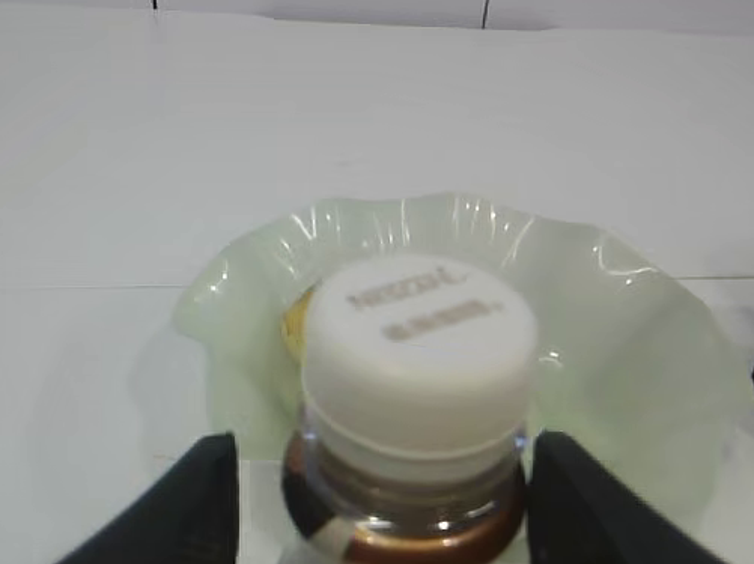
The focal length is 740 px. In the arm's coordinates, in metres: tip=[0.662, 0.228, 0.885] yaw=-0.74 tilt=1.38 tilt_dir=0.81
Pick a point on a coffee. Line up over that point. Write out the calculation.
Coffee: pixel (417, 361)
Spot straight below the gripper: (385, 487)
Offset right in the picture ≈ -0.001 m
Offset up in the picture ≈ -0.013 m, after correcting for the viewing angle (in raw pixels, the point is above the landing spot)
Picture right, in the arm's axes = (cos(yaw), sin(yaw)) = (cos(-0.74), sin(-0.74)) = (0.738, -0.674)
Picture up, in the arm's axes = (-sin(yaw), cos(yaw)) = (0.674, 0.738)
Move = offset right * picture right + offset up * picture up = -0.001 * (0.738, -0.674) + (-0.013) * (0.674, 0.738) = (-0.010, -0.009) m
Goal = tip + move = (0.662, 0.228) + (-0.010, -0.009) = (0.652, 0.219) m
Distance to move = sqrt((-0.010)^2 + (-0.009)^2) = 0.013 m
Lined up before moving (within 0.02 m)? 0.013 < 0.02, so yes
